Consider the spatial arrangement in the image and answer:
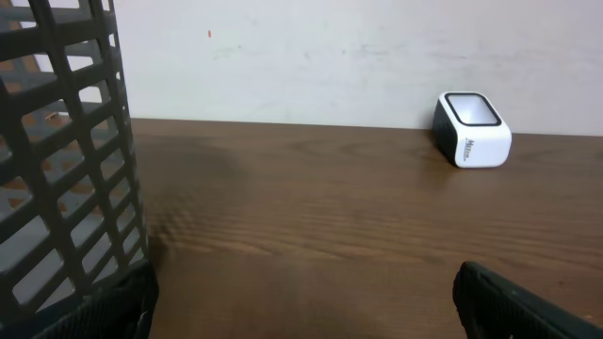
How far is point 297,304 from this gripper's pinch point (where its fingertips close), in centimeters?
19.6

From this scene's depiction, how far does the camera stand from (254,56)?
0.559m

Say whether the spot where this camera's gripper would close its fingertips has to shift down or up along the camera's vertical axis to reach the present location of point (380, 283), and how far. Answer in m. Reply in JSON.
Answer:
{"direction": "down", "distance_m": 0.075}

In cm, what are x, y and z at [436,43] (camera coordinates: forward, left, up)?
(52.9, -23.1, 21.9)

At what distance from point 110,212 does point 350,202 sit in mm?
272

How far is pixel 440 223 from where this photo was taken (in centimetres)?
36.7

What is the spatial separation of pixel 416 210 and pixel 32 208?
367 millimetres

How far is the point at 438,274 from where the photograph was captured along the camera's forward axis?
302 millimetres

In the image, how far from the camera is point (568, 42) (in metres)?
0.515

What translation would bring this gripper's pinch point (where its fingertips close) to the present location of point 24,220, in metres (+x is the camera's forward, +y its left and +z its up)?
(0.044, 0.127, 0.010)

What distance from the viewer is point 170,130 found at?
1.911ft

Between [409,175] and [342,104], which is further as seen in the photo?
[342,104]

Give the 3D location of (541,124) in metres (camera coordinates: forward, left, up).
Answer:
(0.591, -0.464, 0.087)

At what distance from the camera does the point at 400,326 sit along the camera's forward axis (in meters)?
0.256

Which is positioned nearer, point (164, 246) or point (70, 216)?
point (70, 216)

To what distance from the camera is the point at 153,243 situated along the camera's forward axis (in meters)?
0.331

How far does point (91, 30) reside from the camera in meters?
0.166

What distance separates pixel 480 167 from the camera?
47.8 centimetres

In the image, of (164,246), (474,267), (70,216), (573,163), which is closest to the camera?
(474,267)

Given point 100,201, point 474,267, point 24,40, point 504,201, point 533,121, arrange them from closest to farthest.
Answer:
point 474,267 < point 24,40 < point 100,201 < point 504,201 < point 533,121

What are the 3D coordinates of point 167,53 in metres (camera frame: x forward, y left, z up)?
(0.566, 0.254, 0.217)

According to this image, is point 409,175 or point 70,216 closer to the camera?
point 70,216

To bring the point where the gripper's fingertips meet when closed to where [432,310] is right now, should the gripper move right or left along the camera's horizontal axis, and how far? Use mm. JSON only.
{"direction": "right", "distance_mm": 115}

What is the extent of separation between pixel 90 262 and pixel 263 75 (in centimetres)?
45.4

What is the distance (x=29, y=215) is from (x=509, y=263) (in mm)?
392

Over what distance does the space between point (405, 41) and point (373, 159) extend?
0.218 m

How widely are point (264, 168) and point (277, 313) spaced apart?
0.245m
